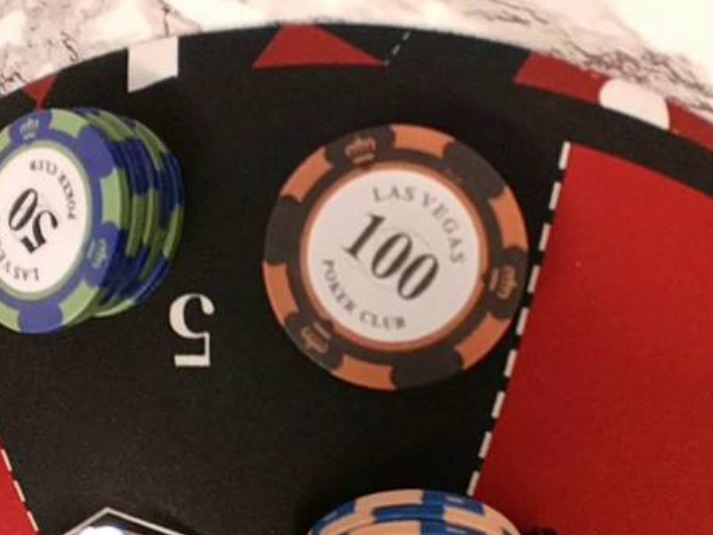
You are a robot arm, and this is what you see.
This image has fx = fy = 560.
I want to know how far pixel (244, 173) is from the camera. Tell me briefly. Answer: Estimated at 100 mm.
How far back from the lens is pixel (671, 414)? Tell me briefly. Answer: About 88 mm.
depth from camera for pixel (157, 120)
Tell me briefly. Answer: Maybe 103 mm.
What is the depth value of pixel (494, 153)? Tell me briefly. Answer: Its depth is about 94 mm.
Say whether pixel (581, 258) is located less than 70 mm from the camera that shot this. Answer yes or no. Answer: no
